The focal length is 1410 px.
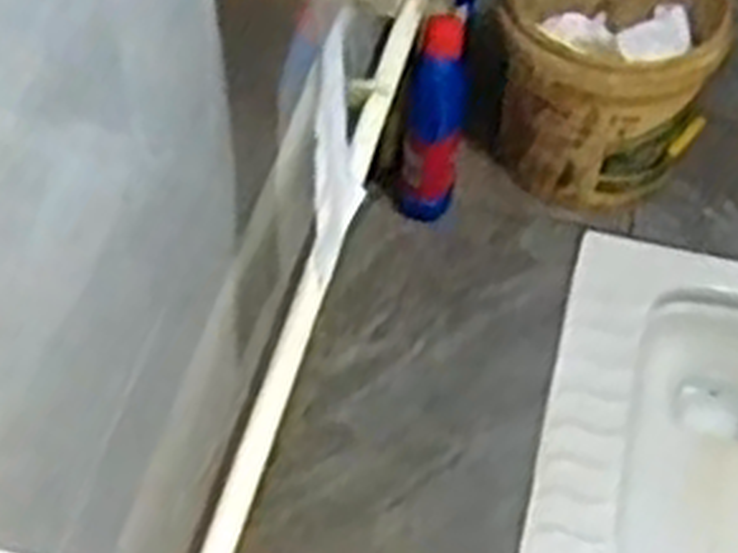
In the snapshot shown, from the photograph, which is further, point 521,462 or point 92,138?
point 521,462

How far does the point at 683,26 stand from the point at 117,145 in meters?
1.091

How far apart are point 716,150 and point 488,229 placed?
0.919 ft

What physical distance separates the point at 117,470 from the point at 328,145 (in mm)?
280

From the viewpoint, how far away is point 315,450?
1.428m

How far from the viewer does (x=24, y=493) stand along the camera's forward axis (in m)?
0.752

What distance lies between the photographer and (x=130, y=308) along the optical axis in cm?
83.4

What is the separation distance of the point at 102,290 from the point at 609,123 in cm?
85.4

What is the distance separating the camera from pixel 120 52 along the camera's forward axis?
2.424 ft

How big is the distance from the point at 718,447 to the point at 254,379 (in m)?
0.667

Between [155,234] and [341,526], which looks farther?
[341,526]

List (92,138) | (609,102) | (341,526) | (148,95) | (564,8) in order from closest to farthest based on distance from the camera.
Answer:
(92,138) < (148,95) < (341,526) < (609,102) < (564,8)

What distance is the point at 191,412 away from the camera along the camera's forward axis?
3.481 ft

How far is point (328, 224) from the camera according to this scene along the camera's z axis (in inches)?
40.95

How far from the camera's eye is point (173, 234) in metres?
0.893

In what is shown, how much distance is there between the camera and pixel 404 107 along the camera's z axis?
154.5cm

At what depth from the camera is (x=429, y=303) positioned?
1.490 metres

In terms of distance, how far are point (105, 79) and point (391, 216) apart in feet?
3.057

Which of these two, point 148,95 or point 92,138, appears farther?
point 148,95

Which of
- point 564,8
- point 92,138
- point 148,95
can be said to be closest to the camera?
point 92,138

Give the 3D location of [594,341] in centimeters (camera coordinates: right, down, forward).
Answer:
(26.1, 7.4, 162.6)

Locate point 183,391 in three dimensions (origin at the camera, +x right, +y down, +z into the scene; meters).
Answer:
(-0.136, 0.085, 1.045)

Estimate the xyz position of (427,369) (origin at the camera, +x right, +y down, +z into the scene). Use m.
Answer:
(0.061, 0.097, 1.479)
